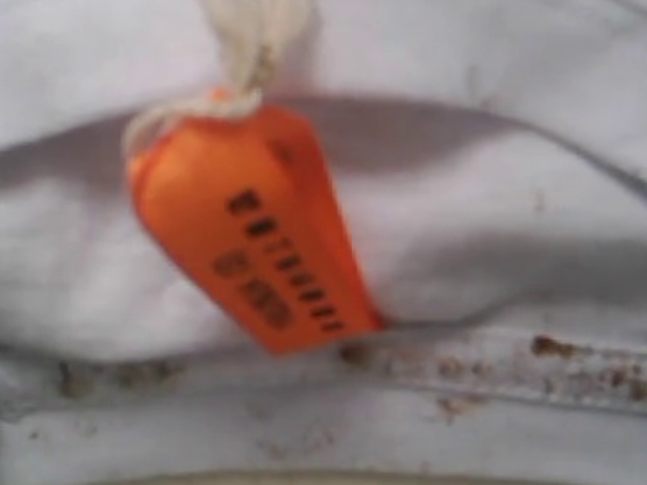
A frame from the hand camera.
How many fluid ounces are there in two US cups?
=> 16 US fluid ounces
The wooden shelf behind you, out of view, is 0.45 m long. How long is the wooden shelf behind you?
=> The wooden shelf is 0.45 m long.
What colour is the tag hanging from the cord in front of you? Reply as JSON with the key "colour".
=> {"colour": "orange"}
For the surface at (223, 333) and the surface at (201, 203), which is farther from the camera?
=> the surface at (223, 333)
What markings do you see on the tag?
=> Dark, blurry printed characters
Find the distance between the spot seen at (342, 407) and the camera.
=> 12.9 cm
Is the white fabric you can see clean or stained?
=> The white fabric is stained, with dirty spots on it.
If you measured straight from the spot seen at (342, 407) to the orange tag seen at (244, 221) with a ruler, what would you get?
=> 4.7 cm
